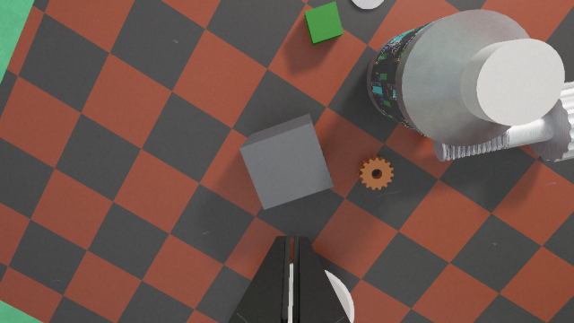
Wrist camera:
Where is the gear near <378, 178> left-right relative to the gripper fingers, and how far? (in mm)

60 mm to the right

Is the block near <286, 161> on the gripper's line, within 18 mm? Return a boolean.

false

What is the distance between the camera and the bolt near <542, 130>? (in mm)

approximately 218 mm

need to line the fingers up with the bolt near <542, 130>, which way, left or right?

right

